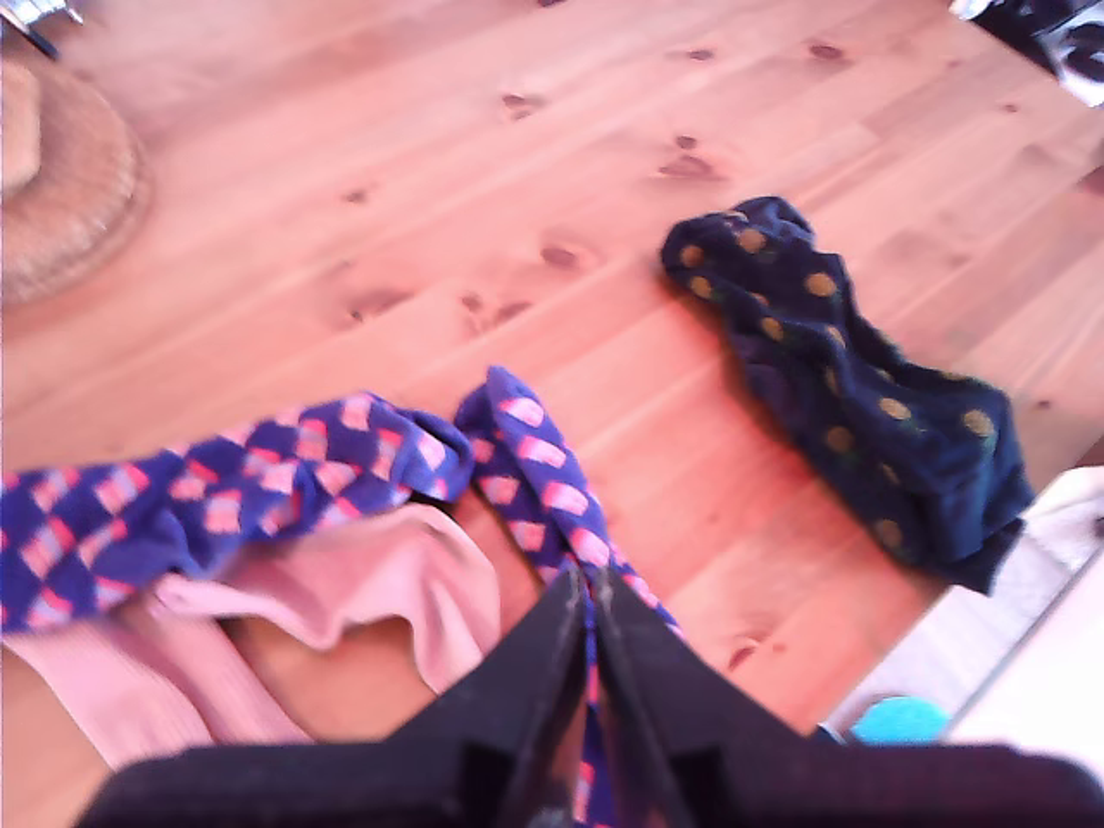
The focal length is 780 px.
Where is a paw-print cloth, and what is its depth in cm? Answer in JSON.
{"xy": [915, 444], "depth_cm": 39.2}
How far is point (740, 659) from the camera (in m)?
0.380
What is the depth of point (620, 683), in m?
0.097
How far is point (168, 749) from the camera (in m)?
0.315
